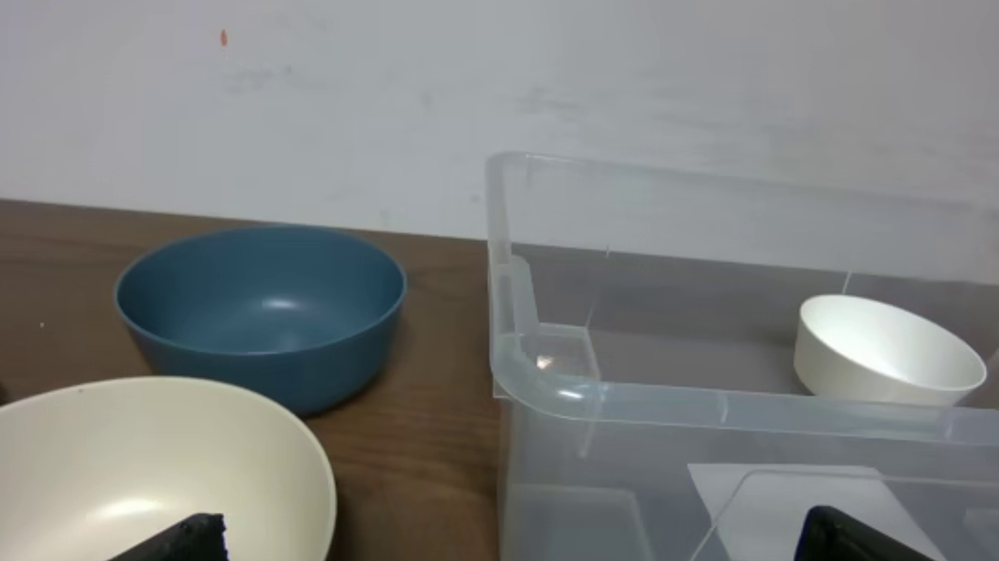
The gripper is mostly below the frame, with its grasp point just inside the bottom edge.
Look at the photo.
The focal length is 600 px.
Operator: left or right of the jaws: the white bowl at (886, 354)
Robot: Right, as far as I can tell.
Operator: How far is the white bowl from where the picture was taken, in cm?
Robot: Roughly 41.7 centimetres from the viewpoint.
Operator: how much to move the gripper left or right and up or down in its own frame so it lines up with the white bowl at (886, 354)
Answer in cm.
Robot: It's 27.3 centimetres right and 12.6 centimetres down.
